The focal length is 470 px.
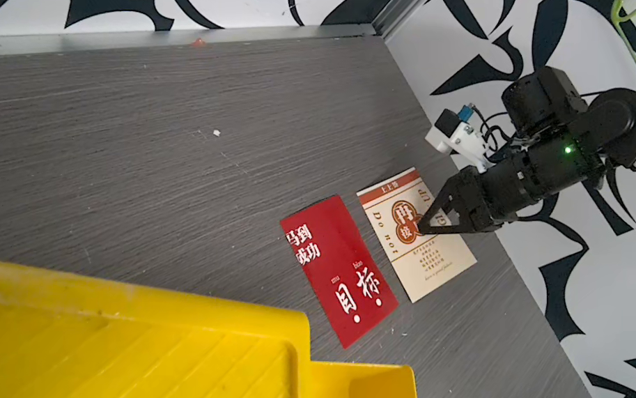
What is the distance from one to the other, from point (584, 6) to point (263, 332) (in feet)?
2.23

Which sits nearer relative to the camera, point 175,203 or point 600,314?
point 175,203

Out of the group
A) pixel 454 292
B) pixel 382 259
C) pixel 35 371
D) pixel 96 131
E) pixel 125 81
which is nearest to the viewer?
pixel 35 371

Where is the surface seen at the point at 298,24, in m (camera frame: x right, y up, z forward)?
(-0.028, 0.252, 0.703)

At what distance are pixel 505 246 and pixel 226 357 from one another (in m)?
0.74

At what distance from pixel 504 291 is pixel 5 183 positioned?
2.069ft

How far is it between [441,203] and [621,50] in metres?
0.34

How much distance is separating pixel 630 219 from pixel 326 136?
460mm

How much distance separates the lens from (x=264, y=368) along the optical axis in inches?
7.28

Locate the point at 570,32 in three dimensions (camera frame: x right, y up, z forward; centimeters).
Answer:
(36.9, 22.8, 66.7)

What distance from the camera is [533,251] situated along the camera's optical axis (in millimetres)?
790

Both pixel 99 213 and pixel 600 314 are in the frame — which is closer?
pixel 99 213

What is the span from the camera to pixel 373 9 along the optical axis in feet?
2.62

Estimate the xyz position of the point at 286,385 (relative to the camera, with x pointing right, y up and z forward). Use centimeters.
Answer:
(-1.2, -6.8, 18.8)

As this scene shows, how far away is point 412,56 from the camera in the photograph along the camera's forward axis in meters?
0.84

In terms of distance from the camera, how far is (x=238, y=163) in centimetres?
51.2

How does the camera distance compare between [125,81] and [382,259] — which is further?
[382,259]

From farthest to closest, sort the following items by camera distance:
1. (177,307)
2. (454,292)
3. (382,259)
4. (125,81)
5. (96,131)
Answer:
1. (454,292)
2. (382,259)
3. (125,81)
4. (96,131)
5. (177,307)

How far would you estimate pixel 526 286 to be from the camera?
73.6 centimetres

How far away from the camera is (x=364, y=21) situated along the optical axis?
823 millimetres

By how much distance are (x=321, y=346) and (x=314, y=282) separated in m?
0.06

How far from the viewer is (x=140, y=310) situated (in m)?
0.17

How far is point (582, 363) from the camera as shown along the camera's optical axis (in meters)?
0.79
